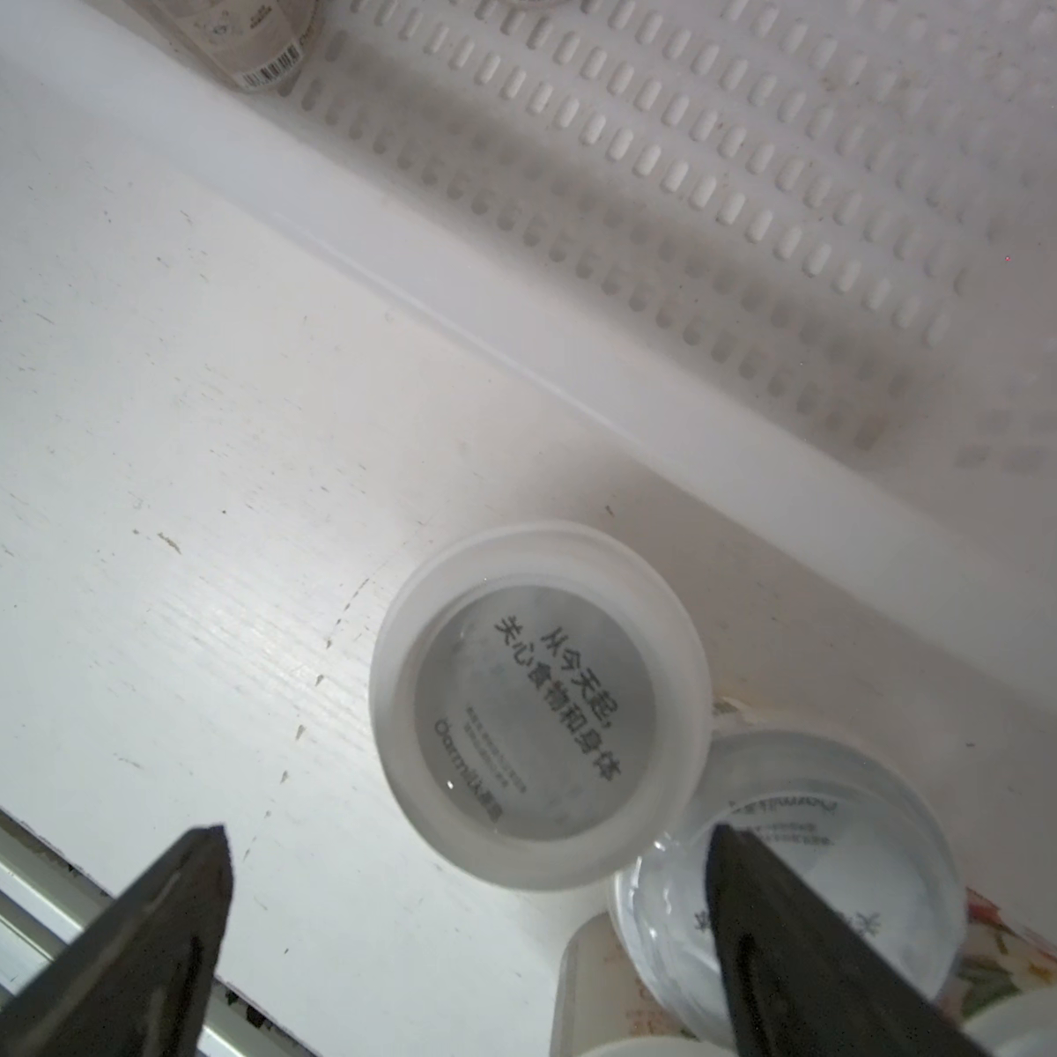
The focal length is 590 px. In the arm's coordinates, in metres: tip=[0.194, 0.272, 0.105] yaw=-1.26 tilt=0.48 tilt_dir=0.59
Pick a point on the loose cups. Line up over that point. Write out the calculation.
Loose cups: at (538, 706)
Going straight down, the gripper lands at: (477, 783)
Offset right in the picture ≈ 0.012 m
Offset up in the picture ≈ 0.015 m
Picture right, in the arm's axes = (cos(yaw), sin(yaw)) = (cos(-1.26), sin(-1.26)) = (0.306, -0.952)
Picture up, in the arm's axes = (-sin(yaw), cos(yaw)) = (0.952, 0.306)
Move = offset right × picture right + offset up × picture up = 0.012 × (0.306, -0.952) + 0.015 × (0.952, 0.306) = (0.018, -0.007) m
New position = tip + move = (0.194, 0.272) + (0.018, -0.007) = (0.212, 0.265) m
Length of the move = √(0.018² + (-0.007)²) = 0.019 m
Lined up to begin with (within 0.02 m)? 0.019 < 0.02, so yes
